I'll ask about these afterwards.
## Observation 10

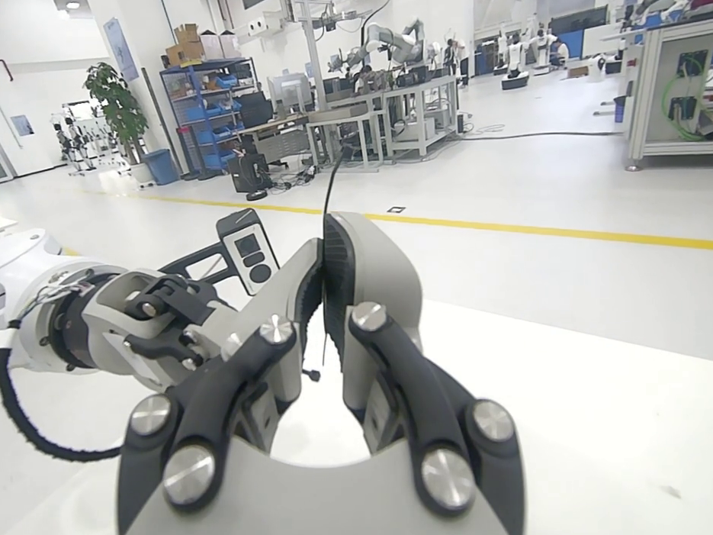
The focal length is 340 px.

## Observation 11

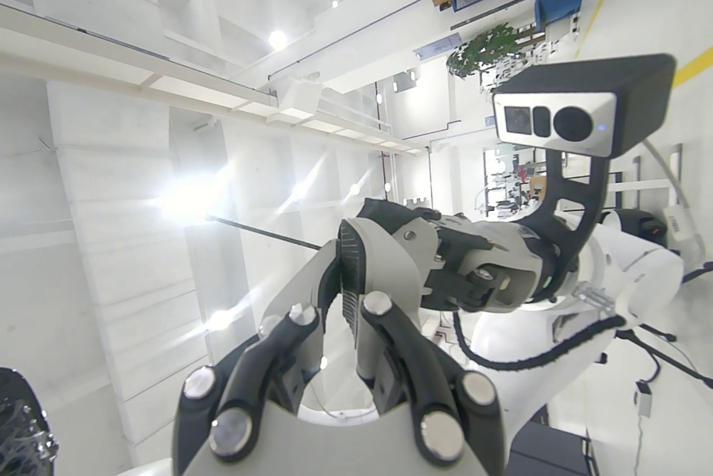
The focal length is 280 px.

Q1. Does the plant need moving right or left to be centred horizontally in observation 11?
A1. left

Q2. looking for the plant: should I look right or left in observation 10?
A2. left

